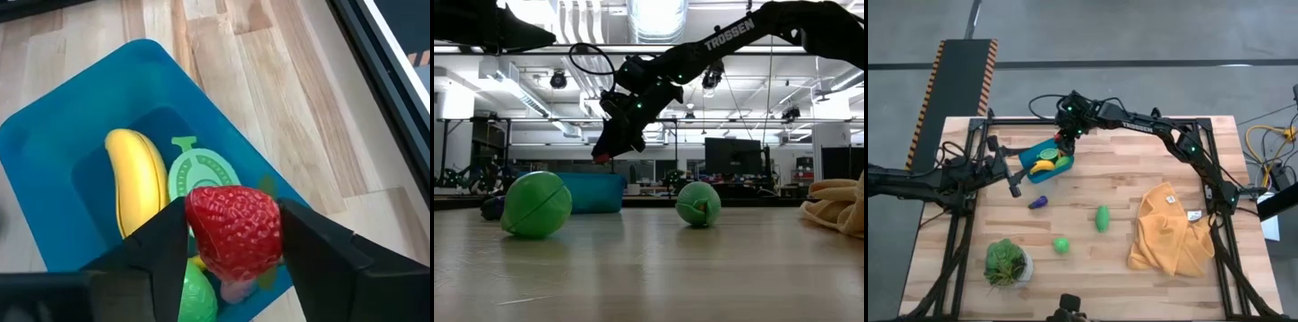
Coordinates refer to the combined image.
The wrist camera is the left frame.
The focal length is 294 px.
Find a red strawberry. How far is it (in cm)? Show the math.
Pixel: (233, 230)
Edge pixels: (232, 186), (235, 280)
Apparent size = √((235 - 232)² + (280 - 186)²) = 94 px
Actual size ≈ 3.1 cm
Distance = focal length × actual size / apparent size = 294 × 3.1 / 94 = 9.7 cm
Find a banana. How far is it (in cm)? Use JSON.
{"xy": [136, 193], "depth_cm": 19.9}
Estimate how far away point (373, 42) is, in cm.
24.5
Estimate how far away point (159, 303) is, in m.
0.07
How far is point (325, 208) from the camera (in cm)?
20.9
